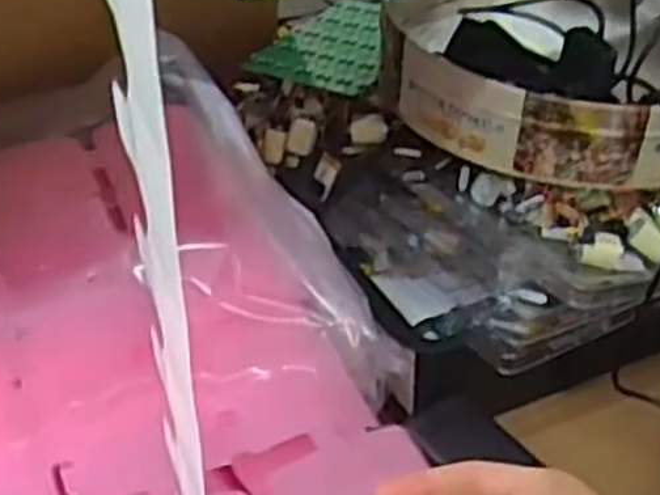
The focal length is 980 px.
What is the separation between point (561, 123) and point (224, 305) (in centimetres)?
22.0

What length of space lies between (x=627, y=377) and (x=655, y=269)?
0.166 metres

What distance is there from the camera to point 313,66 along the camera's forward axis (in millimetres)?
724

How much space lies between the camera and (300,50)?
2.451ft

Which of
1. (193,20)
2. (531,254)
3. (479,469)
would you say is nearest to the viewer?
(479,469)

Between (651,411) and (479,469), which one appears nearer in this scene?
(479,469)

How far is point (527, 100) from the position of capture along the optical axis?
56.9cm

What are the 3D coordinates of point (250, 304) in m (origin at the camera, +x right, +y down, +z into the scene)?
(-0.044, 0.032, 0.548)

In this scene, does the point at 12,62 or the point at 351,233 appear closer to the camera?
the point at 351,233

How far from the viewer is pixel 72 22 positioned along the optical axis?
887 mm

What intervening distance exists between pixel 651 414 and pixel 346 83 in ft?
1.012

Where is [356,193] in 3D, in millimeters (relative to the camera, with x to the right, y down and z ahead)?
(19, -38, 690)

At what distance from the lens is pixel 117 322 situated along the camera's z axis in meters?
0.547

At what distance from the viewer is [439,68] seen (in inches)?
23.83

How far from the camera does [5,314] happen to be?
0.560 metres

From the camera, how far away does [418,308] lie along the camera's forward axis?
62.9cm

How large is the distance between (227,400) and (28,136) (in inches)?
12.17

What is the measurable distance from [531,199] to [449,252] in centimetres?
7.0

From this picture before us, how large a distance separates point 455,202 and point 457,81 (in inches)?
3.25

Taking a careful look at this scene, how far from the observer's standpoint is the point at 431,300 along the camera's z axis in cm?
63.0

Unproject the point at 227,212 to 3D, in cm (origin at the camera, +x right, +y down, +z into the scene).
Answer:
(-6.0, -2.0, 58.0)

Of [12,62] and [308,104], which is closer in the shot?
[308,104]

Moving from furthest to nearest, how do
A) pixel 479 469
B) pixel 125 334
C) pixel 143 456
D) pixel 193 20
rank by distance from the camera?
pixel 193 20
pixel 125 334
pixel 143 456
pixel 479 469
